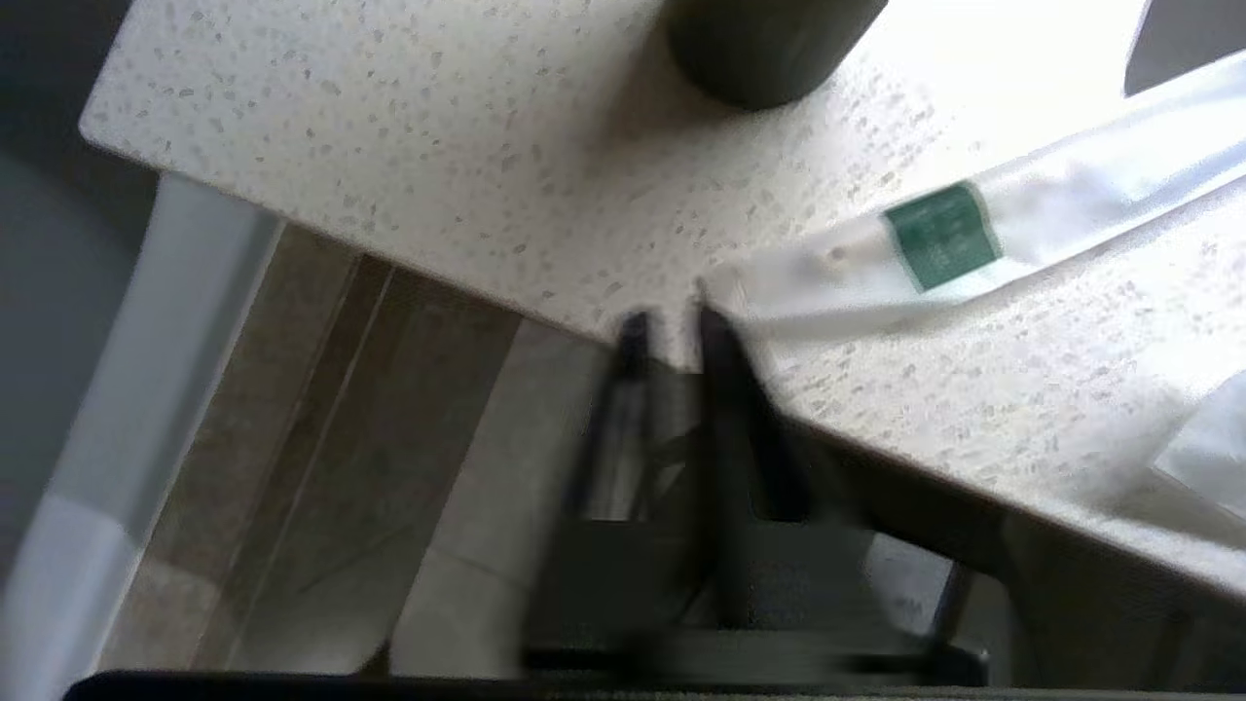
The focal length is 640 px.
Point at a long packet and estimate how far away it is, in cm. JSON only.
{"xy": [972, 243], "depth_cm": 18.8}
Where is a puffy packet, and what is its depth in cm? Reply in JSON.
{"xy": [1207, 458], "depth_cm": 17.5}
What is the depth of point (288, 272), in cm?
45.9
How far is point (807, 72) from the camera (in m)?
0.183
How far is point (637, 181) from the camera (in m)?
0.206
